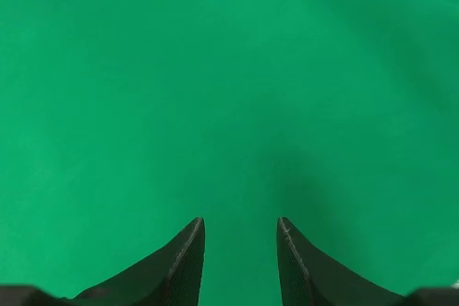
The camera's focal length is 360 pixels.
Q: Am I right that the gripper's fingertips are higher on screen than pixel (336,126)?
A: no
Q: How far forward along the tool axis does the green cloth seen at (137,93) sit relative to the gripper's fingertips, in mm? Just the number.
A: 116
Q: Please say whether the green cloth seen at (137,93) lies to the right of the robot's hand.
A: no
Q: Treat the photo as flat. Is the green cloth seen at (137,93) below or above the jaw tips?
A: above
